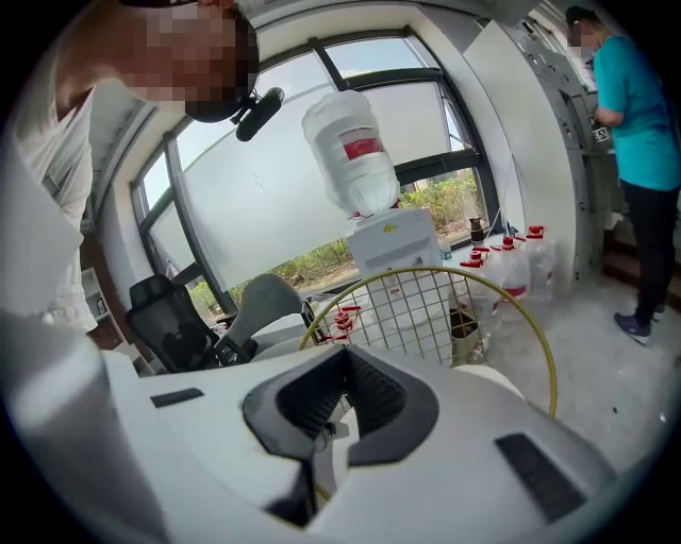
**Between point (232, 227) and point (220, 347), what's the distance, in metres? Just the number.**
0.966

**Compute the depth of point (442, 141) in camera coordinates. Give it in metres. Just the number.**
0.970

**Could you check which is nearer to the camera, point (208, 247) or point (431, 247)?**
point (431, 247)

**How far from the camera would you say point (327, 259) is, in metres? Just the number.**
1.273

